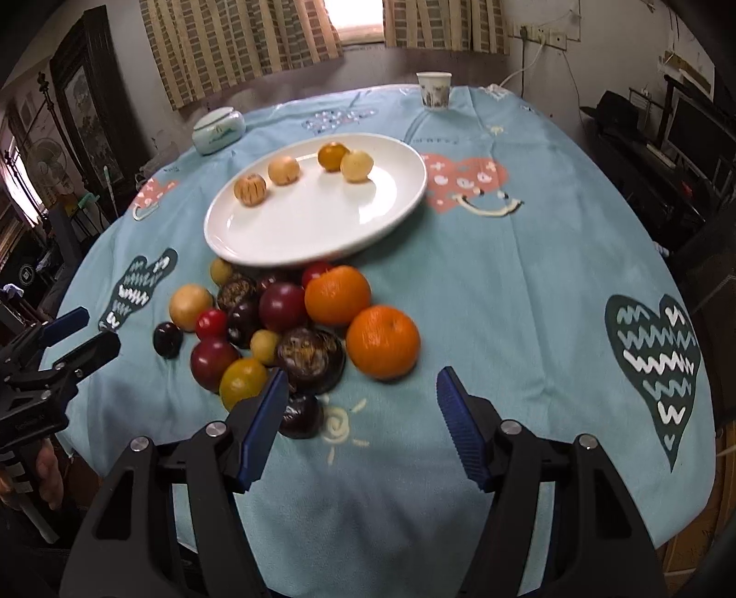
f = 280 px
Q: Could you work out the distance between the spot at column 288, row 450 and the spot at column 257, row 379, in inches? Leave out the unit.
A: 2.0
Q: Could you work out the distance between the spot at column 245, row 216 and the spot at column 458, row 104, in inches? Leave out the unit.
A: 20.0
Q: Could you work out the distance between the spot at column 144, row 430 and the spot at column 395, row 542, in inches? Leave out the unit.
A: 8.6
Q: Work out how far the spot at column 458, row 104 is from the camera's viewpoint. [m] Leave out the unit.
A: 0.485
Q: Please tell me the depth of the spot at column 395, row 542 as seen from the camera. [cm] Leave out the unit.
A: 11.5
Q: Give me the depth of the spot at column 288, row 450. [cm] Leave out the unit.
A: 15.9
